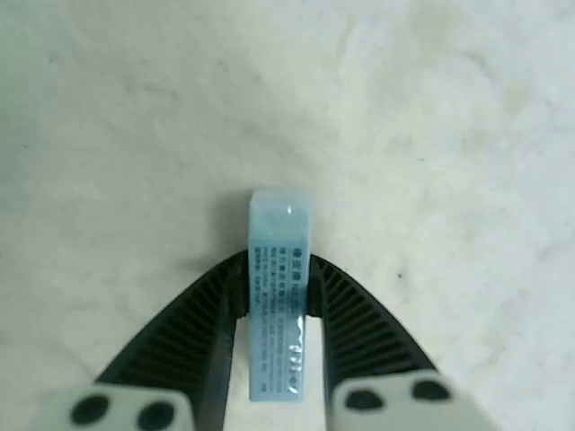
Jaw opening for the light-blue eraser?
I'd say 1.6 cm.
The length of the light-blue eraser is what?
Roughly 6.5 cm.
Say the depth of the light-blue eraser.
Depth: 11.6 cm.
